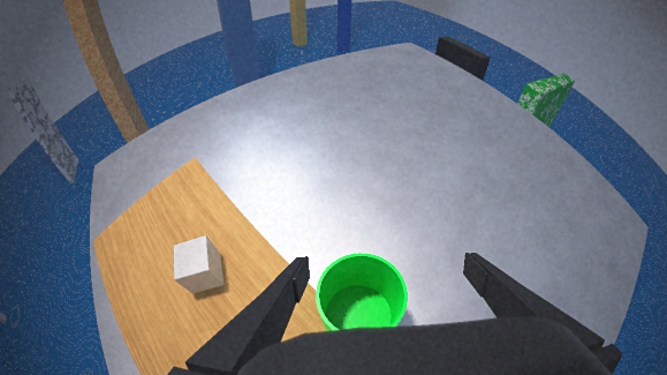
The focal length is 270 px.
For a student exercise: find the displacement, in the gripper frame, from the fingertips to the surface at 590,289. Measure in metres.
Move the gripper 0.338 metres to the right, 0.121 metres down and 0.158 metres forward.
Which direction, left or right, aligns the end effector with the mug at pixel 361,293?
Easy: left.
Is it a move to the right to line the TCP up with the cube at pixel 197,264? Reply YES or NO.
NO
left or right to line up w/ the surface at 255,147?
Left, no doubt.
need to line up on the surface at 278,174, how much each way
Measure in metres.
Approximately 0.143 metres to the left and 0.028 metres up.
